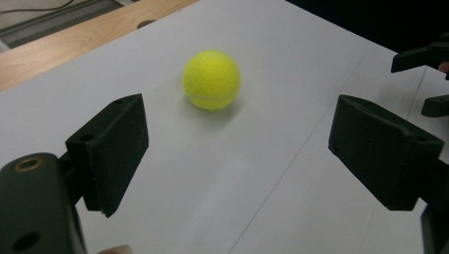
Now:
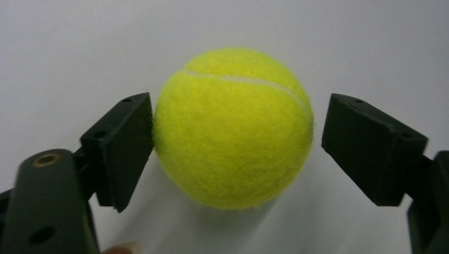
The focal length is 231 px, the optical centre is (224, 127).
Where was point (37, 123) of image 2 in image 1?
[128, 89]
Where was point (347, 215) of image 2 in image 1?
[267, 124]
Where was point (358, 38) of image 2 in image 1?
[276, 60]
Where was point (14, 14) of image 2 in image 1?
[114, 51]
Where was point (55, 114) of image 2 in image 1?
[135, 86]
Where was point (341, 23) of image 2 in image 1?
[267, 54]
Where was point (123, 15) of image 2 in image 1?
[162, 51]
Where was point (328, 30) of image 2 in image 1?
[261, 57]
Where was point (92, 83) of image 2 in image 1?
[150, 76]
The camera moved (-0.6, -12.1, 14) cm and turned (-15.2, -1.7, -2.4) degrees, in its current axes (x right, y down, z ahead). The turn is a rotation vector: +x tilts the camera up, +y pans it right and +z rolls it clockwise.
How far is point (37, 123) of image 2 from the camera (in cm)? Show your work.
Same point in image 1: (128, 89)
Lens distortion: small
Without the rotation = (128, 89) rotated by (15.2, 1.7, 2.4) degrees = (131, 18)
Disparity in y = 18 - 123 = -105 px
Pixels from centre = 18 - 127 = -109 px
Depth = (focal length × move down - pixels from centre × move ahead) / disparity = (231 × (-12.1) - (-109) × 14) / (-105) = (-2795.1 - (-1526)) / (-105) = -1269.1 / (-105) = 12.1 cm
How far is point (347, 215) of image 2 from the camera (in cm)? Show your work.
Same point in image 1: (267, 124)
Lens distortion: small
Without the rotation = (267, 124) rotated by (15.2, 1.7, 2.4) degrees = (277, 63)
Disparity in y = 63 - 215 = -152 px
Pixels from centre = 63 - 127 = -64 px
Depth = (focal length × move down - pixels from centre × move ahead) / disparity = (231 × (-12.1) - (-64) × 14) / (-152) = (-2795.1 - (-896)) / (-152) = -1899.1 / (-152) = 12.5 cm
